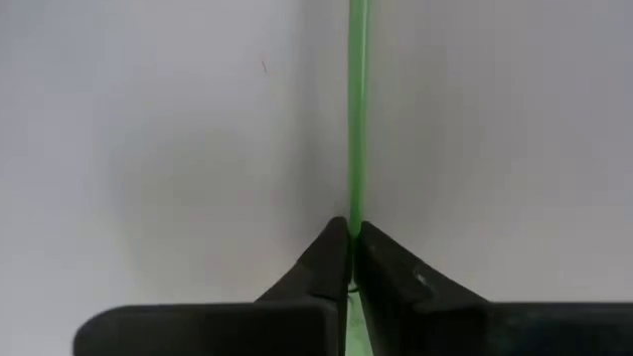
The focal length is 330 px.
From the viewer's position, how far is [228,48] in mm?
84

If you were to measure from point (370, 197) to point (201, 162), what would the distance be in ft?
0.170

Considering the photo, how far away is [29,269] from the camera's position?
11.1 centimetres

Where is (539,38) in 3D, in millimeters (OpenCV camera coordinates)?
(58, -36, 83)

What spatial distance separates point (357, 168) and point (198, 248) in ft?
0.193

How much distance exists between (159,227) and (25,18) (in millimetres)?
64

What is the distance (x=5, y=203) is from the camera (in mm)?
101

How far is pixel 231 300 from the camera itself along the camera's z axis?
120mm

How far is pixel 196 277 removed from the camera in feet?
0.369

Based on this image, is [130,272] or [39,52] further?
[130,272]

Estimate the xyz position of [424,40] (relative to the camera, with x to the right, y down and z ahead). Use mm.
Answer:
(28, -35, 83)

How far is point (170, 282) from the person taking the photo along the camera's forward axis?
11.3cm

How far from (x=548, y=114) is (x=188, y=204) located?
110 millimetres

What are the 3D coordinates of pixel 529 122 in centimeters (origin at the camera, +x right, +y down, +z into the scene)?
(6.1, -1.6, 9.2)

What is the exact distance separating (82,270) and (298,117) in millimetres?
92

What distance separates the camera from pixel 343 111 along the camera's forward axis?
0.297 feet

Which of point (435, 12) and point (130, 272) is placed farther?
point (130, 272)

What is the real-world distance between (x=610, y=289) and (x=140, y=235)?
16.7cm

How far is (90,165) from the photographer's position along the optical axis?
0.096m

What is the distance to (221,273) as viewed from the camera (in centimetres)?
11.2
